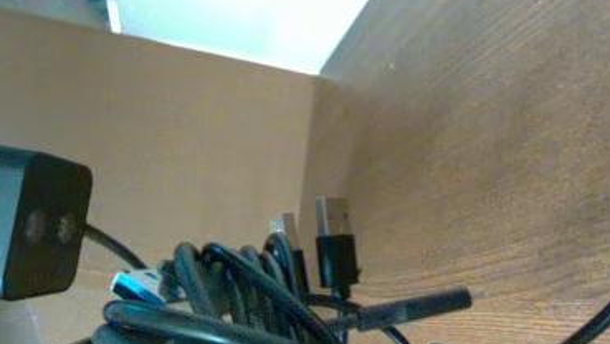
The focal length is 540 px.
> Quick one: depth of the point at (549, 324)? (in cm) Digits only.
28.7
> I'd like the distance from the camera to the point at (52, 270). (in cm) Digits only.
17.3
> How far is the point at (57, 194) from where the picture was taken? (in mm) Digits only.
172
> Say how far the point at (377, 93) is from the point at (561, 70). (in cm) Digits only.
33.4
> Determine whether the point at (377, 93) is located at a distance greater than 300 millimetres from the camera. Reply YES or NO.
YES
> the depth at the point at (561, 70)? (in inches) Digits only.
12.6
